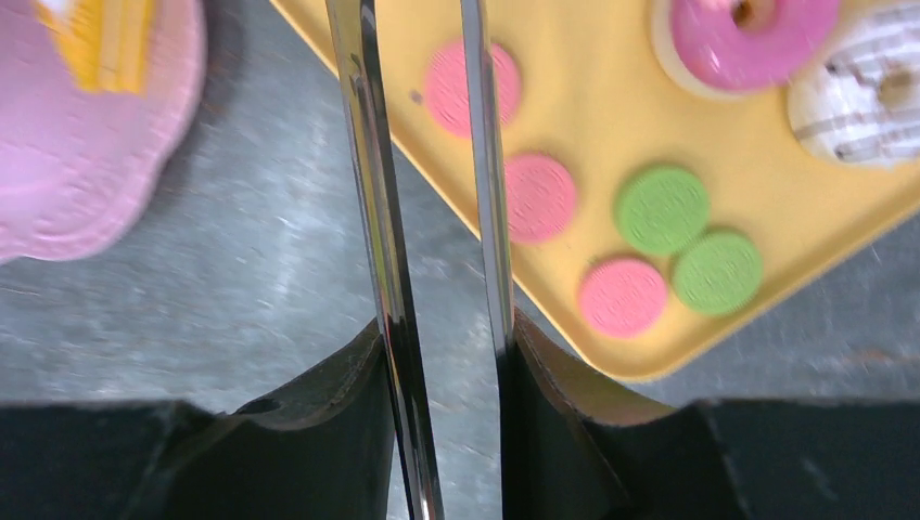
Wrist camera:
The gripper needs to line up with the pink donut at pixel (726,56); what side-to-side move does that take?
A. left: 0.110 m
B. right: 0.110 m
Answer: B
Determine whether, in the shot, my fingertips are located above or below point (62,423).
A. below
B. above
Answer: B
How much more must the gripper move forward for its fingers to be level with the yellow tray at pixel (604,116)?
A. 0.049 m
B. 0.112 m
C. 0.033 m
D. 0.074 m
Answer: B
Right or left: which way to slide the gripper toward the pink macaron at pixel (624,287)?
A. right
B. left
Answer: A
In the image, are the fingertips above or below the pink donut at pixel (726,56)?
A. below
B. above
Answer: A
